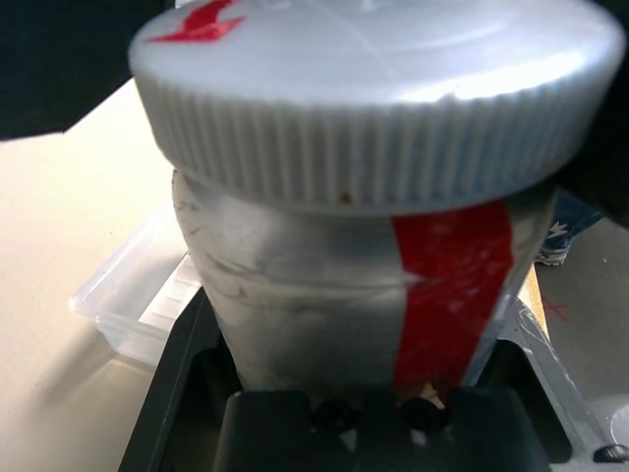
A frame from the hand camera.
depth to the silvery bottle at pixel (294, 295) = 6 cm
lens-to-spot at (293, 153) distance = 4 cm
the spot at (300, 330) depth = 6 cm
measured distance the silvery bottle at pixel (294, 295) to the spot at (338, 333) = 1 cm
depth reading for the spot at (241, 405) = 6 cm
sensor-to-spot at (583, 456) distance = 6 cm
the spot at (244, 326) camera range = 7 cm
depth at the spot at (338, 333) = 6 cm
